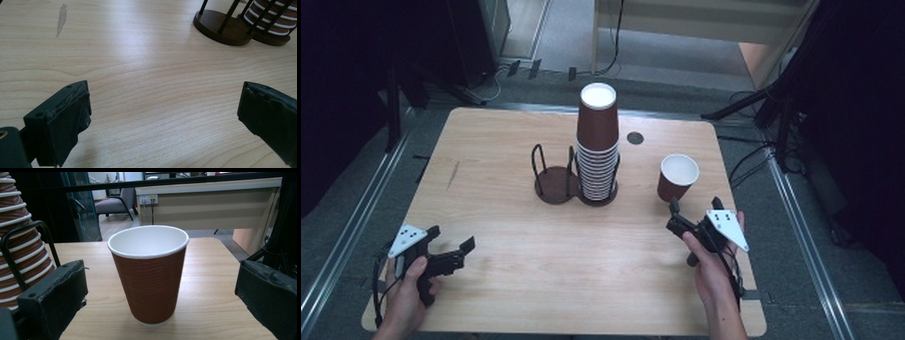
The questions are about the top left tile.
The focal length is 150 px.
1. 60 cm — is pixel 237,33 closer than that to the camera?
Yes.
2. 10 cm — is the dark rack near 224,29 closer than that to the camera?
No.
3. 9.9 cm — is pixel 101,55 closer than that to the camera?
No.
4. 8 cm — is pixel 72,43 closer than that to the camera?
No.
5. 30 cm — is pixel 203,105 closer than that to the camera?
Yes.
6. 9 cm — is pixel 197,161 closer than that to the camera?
No.
